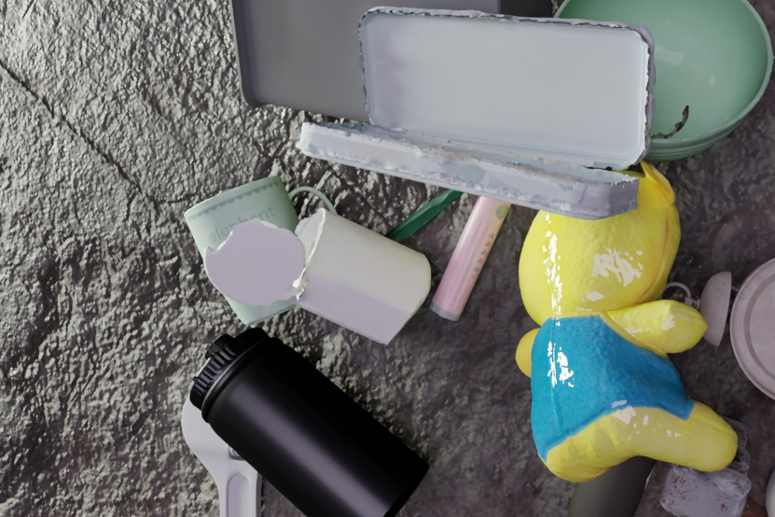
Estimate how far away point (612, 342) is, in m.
0.52
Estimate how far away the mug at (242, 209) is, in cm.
69.8
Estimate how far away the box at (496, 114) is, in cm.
52.6
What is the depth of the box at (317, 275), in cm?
63.4
